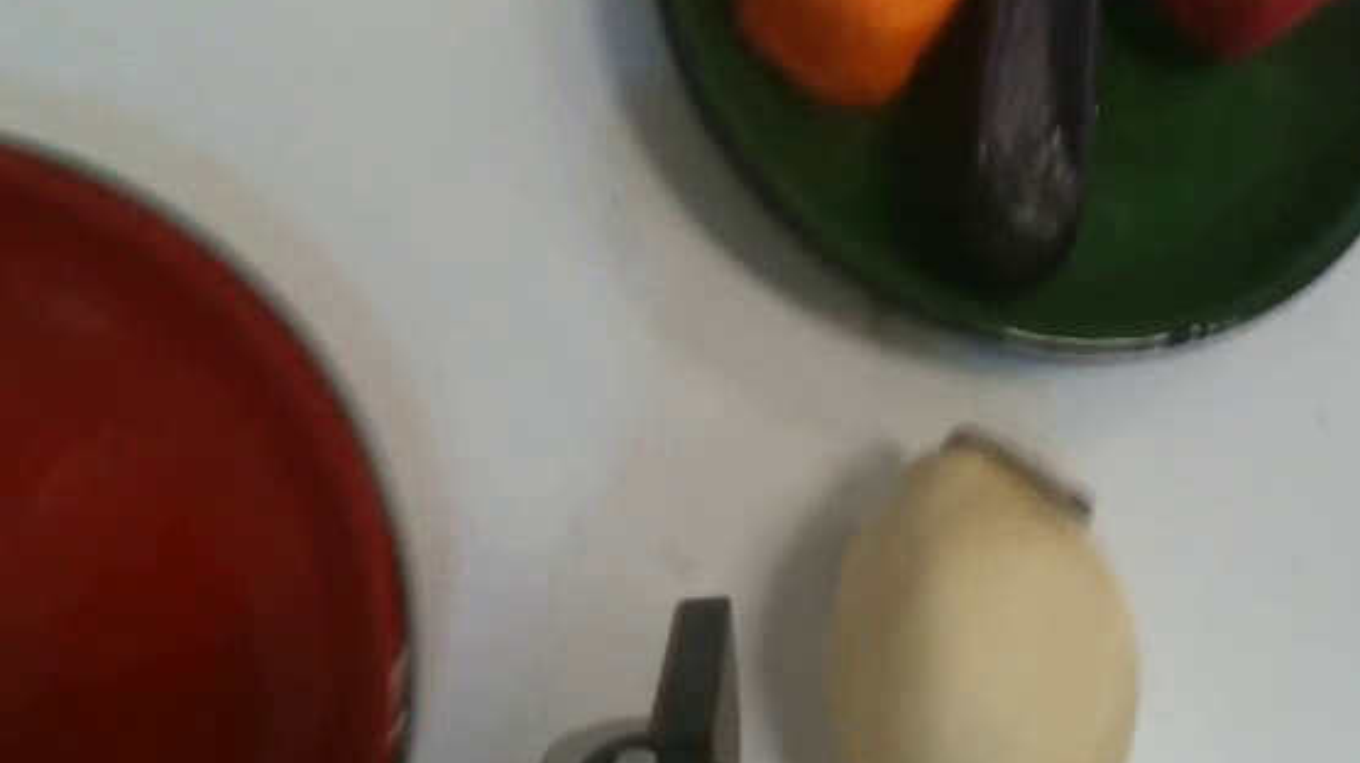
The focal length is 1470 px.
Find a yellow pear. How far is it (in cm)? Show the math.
Location: (984, 651)
Opposite edges: (827, 639), (1136, 639)
Span in pixels = 1136 - 827 = 309 px
True span: about 7.1 cm
Distance from the camera = focal length * true span / span in pixels = 1470 * 7.1 / 309 = 33.8 cm
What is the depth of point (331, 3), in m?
0.386
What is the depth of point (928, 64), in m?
0.413
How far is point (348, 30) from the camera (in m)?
0.385
